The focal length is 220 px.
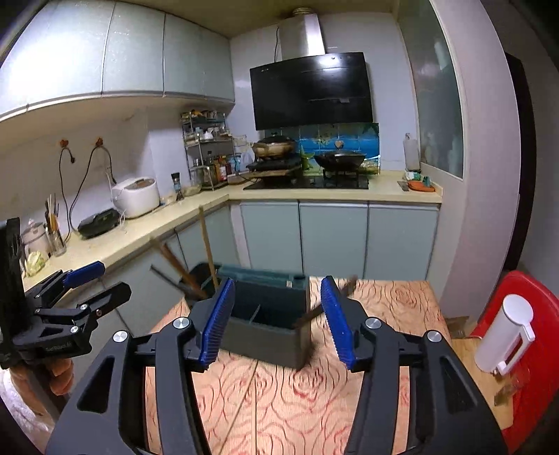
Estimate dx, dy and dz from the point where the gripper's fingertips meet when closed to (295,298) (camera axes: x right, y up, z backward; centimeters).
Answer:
(2.5, -6.4, -17.3)

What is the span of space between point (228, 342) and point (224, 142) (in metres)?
1.600

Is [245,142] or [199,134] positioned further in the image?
[245,142]

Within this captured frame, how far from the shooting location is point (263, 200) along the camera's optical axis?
3.971 feet

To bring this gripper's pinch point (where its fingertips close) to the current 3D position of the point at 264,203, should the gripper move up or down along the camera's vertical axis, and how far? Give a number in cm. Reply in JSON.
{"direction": "up", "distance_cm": 18.4}

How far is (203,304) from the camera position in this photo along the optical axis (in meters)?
0.094

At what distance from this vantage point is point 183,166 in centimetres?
139.4

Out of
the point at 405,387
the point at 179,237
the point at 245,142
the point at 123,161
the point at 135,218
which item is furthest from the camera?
the point at 245,142

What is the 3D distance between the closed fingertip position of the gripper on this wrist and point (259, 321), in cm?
22.9

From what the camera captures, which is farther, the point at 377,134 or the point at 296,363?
the point at 377,134

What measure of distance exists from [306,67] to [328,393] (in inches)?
65.24

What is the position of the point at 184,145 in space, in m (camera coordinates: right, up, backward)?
(-0.674, 0.606, -1.369)

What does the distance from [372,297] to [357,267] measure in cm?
71.5

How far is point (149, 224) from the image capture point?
87.7 cm

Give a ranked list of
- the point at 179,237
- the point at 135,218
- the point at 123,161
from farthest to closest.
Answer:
the point at 123,161, the point at 135,218, the point at 179,237

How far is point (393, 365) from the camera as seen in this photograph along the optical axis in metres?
0.053

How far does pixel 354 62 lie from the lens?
3.406 feet

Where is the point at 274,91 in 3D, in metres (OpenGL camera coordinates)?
(-0.019, 0.996, -1.320)

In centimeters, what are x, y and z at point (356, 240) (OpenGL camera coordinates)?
(42.1, -5.9, -108.7)

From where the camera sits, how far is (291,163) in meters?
1.282

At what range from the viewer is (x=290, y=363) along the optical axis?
314 millimetres

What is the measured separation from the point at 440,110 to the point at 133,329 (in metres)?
1.706

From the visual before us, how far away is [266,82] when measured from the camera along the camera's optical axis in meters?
1.312

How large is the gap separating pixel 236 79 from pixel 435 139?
1562mm

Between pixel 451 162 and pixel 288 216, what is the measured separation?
35.35 inches

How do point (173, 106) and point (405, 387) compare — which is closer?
point (405, 387)

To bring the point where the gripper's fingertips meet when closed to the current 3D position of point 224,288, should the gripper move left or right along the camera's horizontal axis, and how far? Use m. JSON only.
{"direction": "left", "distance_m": 0.029}
